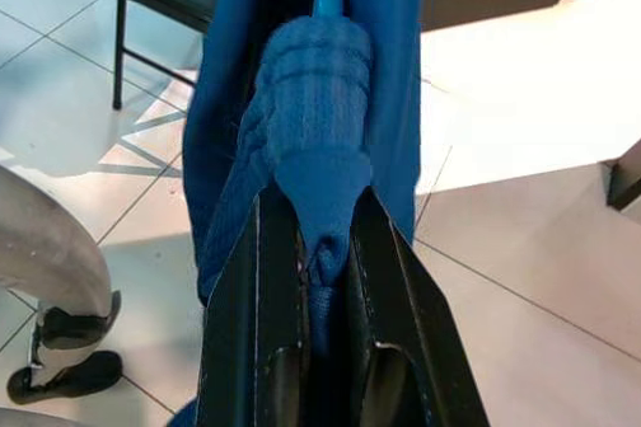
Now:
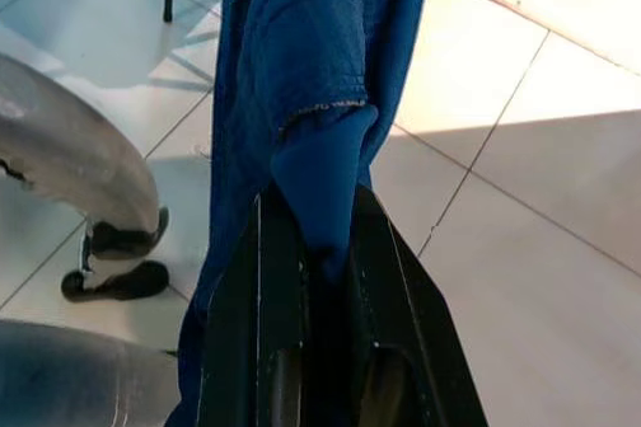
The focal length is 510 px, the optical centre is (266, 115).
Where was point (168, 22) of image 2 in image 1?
[118, 109]
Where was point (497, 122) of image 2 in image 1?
[432, 190]
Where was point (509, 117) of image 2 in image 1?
[442, 184]
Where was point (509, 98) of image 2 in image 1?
[441, 166]
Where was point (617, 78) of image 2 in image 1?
[533, 142]
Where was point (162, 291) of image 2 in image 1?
[115, 383]
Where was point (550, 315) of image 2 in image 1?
[498, 372]
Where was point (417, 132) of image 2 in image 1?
hidden
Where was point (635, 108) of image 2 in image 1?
[551, 169]
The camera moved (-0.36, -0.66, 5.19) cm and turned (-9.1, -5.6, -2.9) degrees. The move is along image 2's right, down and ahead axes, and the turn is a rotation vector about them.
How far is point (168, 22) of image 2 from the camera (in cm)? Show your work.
Same point in image 1: (118, 109)
Lens distortion: small
Corrected for the turn = (118, 109) rotated by (9.1, 5.6, 2.9) degrees = (171, 22)
Shift in x = 171 - 168 = 3 px, too small to triangulate
Depth ≈ 122.8 cm
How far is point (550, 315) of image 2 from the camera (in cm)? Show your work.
Same point in image 1: (498, 372)
Lens distortion: small
Corrected for the turn = (498, 372) rotated by (9.1, 5.6, 2.9) degrees = (532, 299)
Shift in x = 532 - 550 = -18 px
Pixels from centre = 532 - 266 = 266 px
Depth = (focal length × move right - pixels from centre × move ahead) / shift = (510 × (-0.36) - 266 × 5.19) / (-18) = (-183.6 - 1380.54) / (-18) = -1564.14 / (-18) = 86.9 cm
